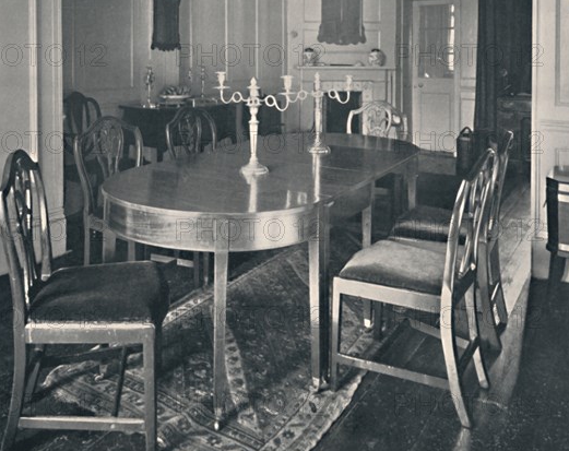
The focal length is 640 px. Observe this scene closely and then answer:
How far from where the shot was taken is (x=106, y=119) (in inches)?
139

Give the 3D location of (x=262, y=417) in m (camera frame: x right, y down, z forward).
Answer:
(-0.08, 0.73, 2.44)

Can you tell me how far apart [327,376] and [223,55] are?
5939 mm

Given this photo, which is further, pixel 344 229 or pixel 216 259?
pixel 344 229

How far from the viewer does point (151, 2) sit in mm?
6531

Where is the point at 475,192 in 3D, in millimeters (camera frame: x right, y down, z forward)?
(714, -123, 2402)

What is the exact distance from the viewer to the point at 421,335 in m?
3.16

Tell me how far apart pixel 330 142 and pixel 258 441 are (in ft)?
7.23

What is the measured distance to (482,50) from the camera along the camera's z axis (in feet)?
27.7

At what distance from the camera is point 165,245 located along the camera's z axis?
233 centimetres

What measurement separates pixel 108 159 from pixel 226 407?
166 centimetres

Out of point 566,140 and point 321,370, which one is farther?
point 566,140

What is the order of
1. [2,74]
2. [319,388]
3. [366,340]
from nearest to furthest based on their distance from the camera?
1. [319,388]
2. [366,340]
3. [2,74]

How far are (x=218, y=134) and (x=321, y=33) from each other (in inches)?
132

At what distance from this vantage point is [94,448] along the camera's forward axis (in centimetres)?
223

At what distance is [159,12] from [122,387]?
489 centimetres

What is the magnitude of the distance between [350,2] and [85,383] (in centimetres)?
755

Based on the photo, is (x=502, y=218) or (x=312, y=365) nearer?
(x=312, y=365)

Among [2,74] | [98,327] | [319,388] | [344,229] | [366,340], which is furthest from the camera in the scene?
[344,229]

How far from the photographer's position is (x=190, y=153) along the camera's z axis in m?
3.91

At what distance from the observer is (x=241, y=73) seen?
8340 mm

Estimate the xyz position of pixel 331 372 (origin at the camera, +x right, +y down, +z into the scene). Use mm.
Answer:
(191, 601, 2633)

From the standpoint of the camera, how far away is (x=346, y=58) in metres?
9.12
